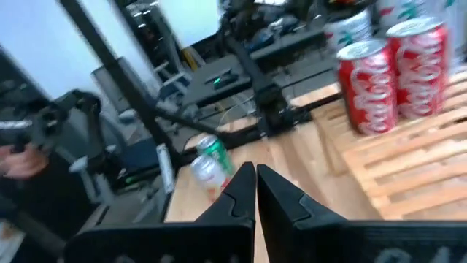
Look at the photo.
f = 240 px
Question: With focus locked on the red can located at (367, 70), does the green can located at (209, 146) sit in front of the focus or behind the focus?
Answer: Behind the focus

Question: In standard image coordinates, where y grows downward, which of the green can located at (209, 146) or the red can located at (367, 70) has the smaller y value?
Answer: The red can

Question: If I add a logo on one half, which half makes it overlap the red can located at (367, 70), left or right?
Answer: Right

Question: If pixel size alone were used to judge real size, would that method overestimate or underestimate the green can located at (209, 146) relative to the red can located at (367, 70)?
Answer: Underestimate

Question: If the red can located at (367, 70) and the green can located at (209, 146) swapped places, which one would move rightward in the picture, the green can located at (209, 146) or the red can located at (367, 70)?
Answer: The green can

